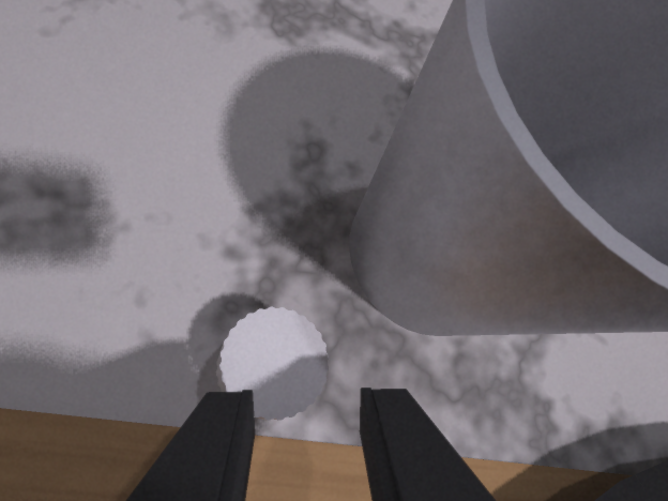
camera to the cup at pixel (611, 131) distance pls
Measure in inches. Leave out the unit. 4.6
Estimate the extra distance from the camera to the spot at pixel (30, 35) compared with the cap at pixel (274, 362). Measure in inches. Leave out the unit. 1.3
Along the viewing direction, how far away is the spot at pixel (662, 170), in inches? Leave out the unit. 4.3
